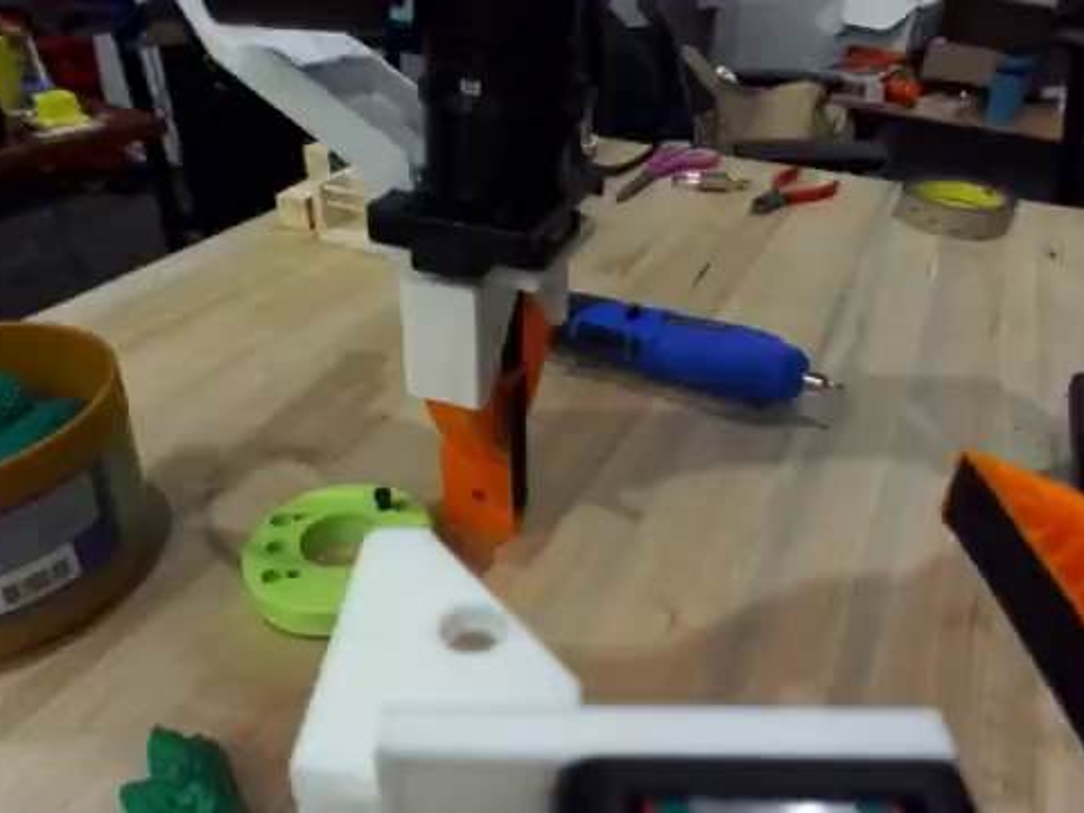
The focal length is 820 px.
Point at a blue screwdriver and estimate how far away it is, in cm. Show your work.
Position in the image: (723, 360)
Edge pixels: (691, 388), (708, 320)
Apparent size = sqrt((708 - 691)^2 + (388 - 320)^2) = 70 px
Actual size: about 4.4 cm
Depth = focal length * actual size / apparent size = 820 * 4.4 / 70 = 51.5 cm
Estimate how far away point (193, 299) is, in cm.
63.7
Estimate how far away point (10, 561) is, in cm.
31.9
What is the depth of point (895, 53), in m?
2.060
